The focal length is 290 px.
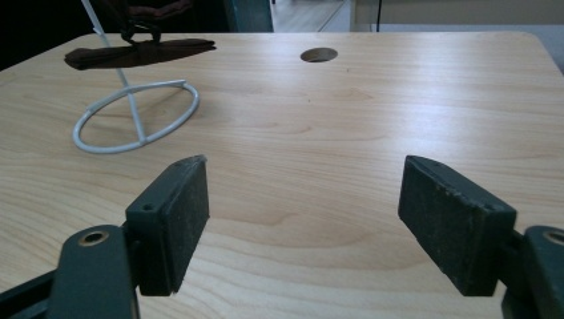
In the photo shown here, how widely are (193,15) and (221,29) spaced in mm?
156

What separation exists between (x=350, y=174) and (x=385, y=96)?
0.385 feet

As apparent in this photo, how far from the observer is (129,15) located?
23.2cm

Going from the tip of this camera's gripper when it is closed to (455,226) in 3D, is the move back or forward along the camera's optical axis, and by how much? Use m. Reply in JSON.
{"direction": "back", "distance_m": 0.038}

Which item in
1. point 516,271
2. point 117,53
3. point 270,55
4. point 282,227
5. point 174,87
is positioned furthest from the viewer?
point 270,55

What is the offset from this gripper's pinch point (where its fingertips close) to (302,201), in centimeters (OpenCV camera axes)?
(0.6, 2.3, 8.9)

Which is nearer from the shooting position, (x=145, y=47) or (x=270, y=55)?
(x=145, y=47)

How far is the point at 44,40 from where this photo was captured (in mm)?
951

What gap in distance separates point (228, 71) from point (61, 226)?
0.841 feet

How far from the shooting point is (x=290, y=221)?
19.0cm

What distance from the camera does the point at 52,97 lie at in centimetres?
39.3

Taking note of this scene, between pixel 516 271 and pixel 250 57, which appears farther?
pixel 250 57

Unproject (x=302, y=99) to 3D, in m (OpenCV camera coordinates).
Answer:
(0.022, -0.063, 0.304)

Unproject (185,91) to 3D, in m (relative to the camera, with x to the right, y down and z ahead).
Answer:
(-0.117, -0.083, 0.353)

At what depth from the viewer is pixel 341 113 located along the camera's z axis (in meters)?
0.27

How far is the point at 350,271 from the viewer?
0.523 feet

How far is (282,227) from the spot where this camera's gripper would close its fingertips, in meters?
0.08

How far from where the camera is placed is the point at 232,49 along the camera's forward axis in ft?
1.45

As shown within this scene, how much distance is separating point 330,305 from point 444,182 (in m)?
0.10

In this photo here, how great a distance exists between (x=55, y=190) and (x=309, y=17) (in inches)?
111.79

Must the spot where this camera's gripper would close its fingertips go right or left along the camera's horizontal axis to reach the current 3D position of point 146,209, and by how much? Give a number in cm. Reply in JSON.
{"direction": "left", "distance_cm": 4.1}

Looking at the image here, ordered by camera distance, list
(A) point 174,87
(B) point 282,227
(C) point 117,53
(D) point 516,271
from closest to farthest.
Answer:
(D) point 516,271 < (B) point 282,227 < (C) point 117,53 < (A) point 174,87

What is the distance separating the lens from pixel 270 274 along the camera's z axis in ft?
0.54

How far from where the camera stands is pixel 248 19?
171.3cm

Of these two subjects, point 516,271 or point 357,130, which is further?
point 357,130

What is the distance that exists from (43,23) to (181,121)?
103.2 cm

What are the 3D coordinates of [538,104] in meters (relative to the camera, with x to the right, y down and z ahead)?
(0.222, -0.047, 0.248)
